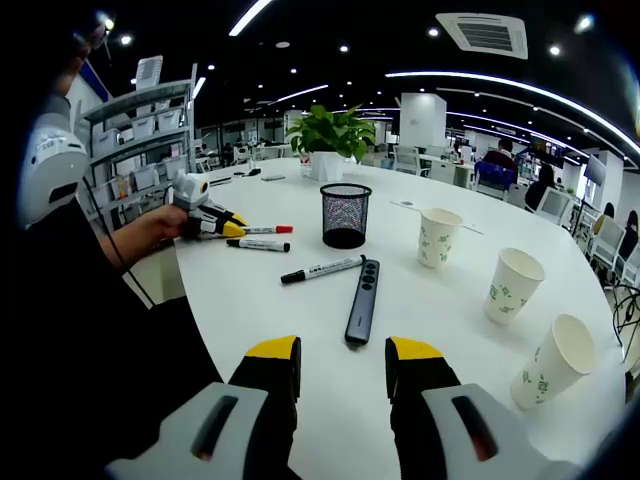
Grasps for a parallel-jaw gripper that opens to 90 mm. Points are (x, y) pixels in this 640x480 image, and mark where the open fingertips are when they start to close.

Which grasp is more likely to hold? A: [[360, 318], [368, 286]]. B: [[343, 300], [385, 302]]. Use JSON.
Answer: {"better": "B", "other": "too_narrow"}

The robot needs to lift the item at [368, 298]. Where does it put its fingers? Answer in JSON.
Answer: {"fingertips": [[347, 294], [383, 300]]}

